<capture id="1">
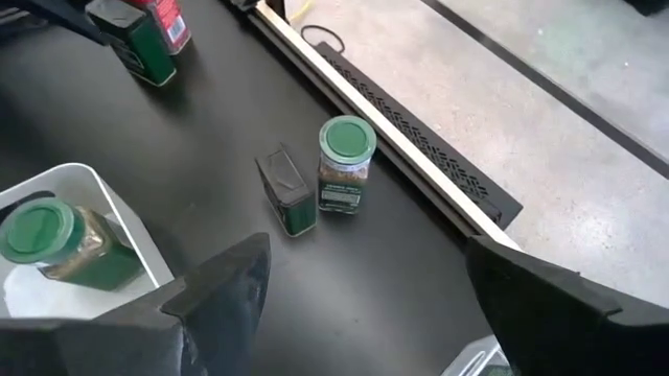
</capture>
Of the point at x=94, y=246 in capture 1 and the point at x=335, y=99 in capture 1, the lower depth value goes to the point at x=94, y=246 in capture 1.
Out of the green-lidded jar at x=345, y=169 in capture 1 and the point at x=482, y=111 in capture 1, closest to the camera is the green-lidded jar at x=345, y=169 in capture 1.
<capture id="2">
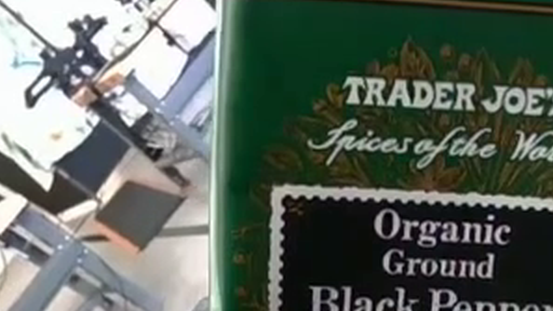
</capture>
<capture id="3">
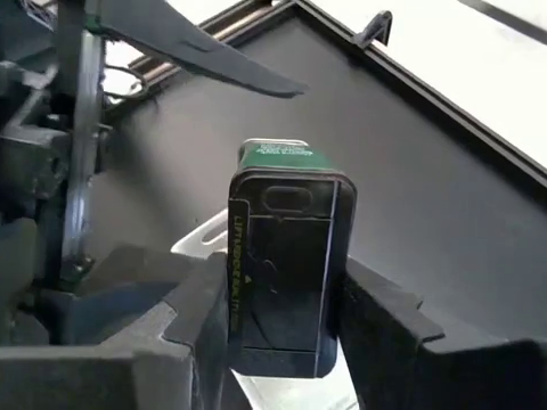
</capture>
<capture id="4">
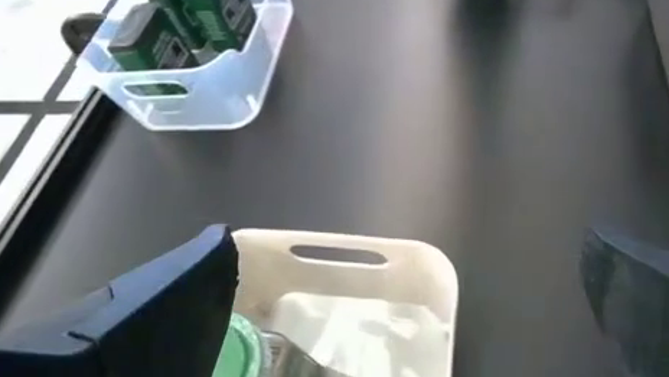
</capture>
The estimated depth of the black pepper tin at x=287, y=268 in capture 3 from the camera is 88 mm.
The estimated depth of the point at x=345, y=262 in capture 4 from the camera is 272 mm.
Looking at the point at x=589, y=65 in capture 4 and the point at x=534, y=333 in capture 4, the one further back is the point at x=589, y=65 in capture 4.
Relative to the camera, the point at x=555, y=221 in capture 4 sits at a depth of 312 mm.
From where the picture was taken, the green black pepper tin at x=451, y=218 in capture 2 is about 69 mm away.
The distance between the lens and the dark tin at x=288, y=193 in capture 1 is 266 mm.
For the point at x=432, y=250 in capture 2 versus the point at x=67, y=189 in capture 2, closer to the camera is the point at x=432, y=250 in capture 2.
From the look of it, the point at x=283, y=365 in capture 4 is 222 mm from the camera.
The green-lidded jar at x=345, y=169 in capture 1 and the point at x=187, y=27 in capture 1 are 331 mm apart.
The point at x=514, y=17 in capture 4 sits 426 mm from the camera.
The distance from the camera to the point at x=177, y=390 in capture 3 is 54 mm.
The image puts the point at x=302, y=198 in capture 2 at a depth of 70 mm.
